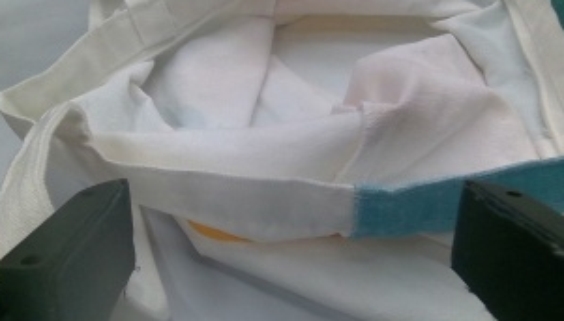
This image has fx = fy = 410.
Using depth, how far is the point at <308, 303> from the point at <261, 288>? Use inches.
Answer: 0.8 inches.
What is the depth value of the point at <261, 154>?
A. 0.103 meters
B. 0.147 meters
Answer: B
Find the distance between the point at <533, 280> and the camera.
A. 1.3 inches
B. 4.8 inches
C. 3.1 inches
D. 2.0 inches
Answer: C
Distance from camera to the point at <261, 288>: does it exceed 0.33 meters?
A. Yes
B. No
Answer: B
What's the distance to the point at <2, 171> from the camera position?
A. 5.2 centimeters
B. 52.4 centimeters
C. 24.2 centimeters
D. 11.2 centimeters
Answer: C
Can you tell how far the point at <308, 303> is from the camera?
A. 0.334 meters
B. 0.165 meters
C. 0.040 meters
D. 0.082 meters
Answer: B
